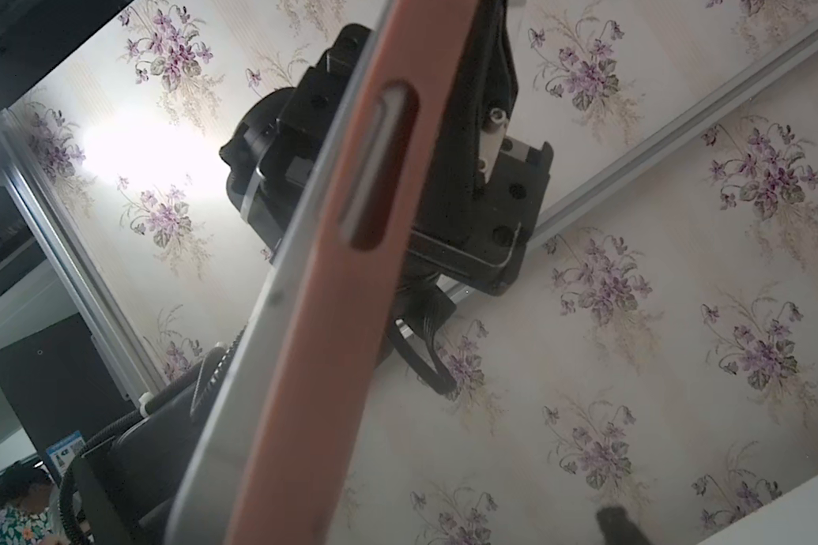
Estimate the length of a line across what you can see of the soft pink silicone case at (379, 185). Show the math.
Actual size ~ 1.1 cm
Edges: (334, 171), (419, 198)
Apparent size = sqrt((419 - 334)**2 + (198 - 171)**2) = 89 px
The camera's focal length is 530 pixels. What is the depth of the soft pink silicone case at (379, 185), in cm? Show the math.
Depth = focal length * actual size / apparent size = 530 * 1.1 / 89 = 6.6 cm
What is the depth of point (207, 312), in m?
0.740
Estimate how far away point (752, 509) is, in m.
0.663
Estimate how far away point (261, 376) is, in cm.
6.3
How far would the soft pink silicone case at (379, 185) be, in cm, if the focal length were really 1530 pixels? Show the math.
Depth = focal length * actual size / apparent size = 1530 * 1.1 / 89 = 18.9 cm
